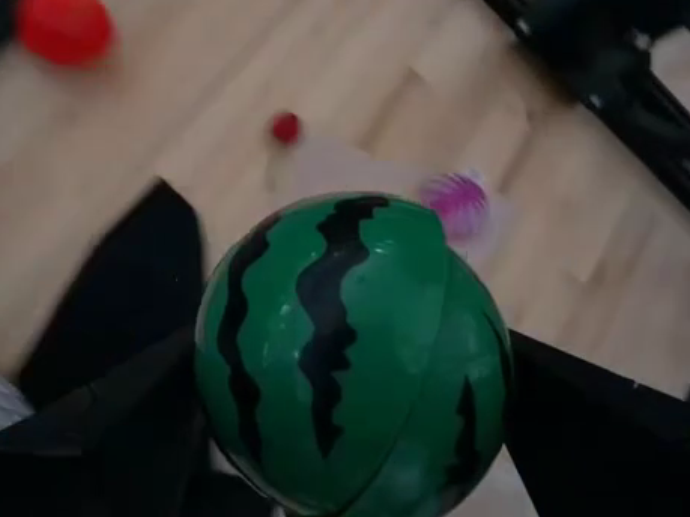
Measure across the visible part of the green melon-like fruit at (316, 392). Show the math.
Physical size ≈ 5.4 cm
Edges: (227, 455), (477, 281)
Size in the image = √((477 − 227)² + (455 − 281)²) = 305 px
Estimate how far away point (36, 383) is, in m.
0.320
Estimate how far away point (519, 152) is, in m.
0.484
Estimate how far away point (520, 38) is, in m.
0.485
